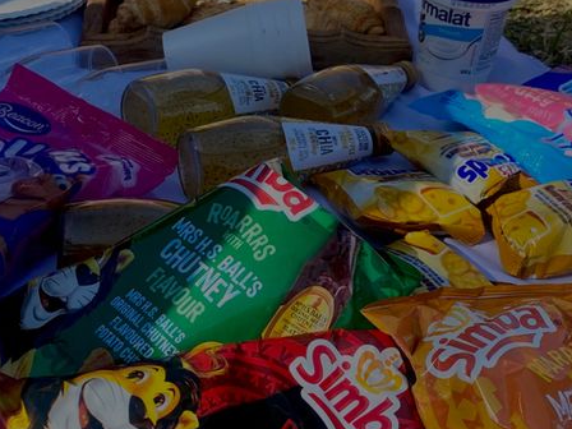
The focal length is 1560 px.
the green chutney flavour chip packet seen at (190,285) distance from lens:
99.6 centimetres
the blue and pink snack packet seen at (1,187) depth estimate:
110.1 centimetres
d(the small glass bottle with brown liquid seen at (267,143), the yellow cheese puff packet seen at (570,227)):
23.1 centimetres
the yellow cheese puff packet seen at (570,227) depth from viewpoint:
112.8 centimetres
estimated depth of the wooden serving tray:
137.7 centimetres
